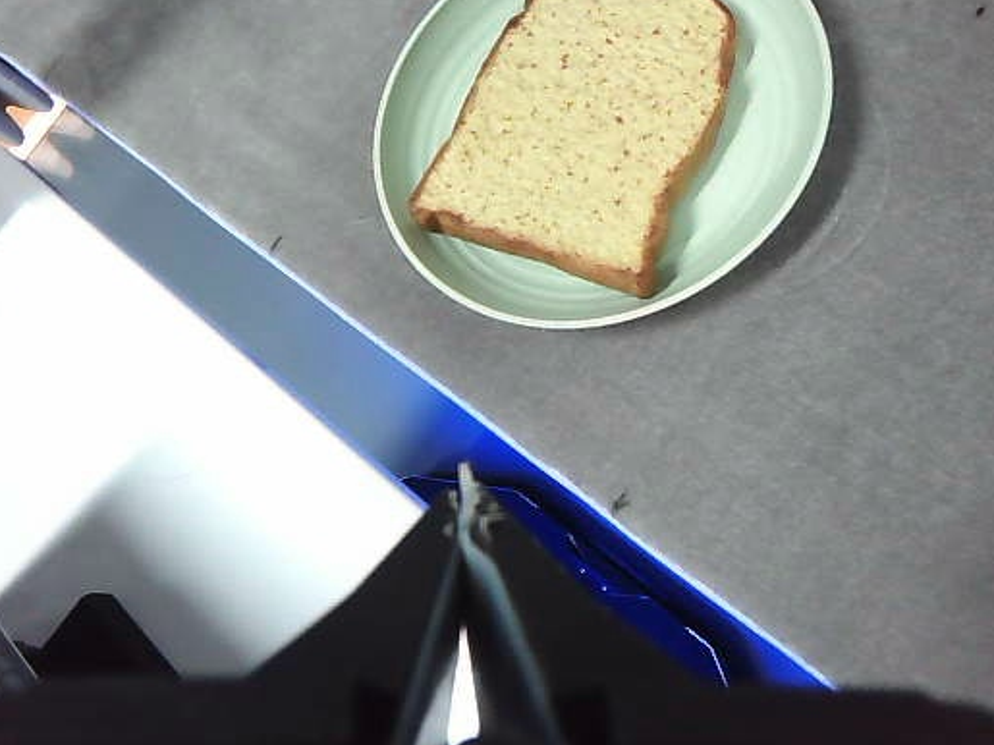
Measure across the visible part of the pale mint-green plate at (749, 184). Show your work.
Physical size ≈ 19.8 cm
Edge pixels: (389, 227), (815, 13)
Size in pixels = sqrt((815 - 389)^2 + (227 - 13)^2) = 477 px
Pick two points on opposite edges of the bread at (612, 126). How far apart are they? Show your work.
Physical size ≈ 10.9 cm
Edge pixels: (478, 75), (702, 161)
Size in pixels = sqrt((702 - 478)^2 + (161 - 75)^2) = 240 px
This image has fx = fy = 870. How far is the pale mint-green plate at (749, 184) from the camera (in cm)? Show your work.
Distance = focal length * physical size / size in pixels = 870 * 19.8 / 477 = 36.1 cm
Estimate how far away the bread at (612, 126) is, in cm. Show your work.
Distance = focal length * physical size / size in pixels = 870 * 10.9 / 240 = 39.5 cm
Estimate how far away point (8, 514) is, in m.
0.446
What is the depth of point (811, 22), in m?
0.355
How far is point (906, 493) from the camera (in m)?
0.315
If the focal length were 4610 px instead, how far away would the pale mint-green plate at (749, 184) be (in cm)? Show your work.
Distance = focal length * physical size / size in pixels = 4610 * 19.8 / 477 = 191.4 cm
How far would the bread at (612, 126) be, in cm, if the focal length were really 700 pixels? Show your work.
Distance = focal length * physical size / size in pixels = 700 * 10.9 / 240 = 31.8 cm
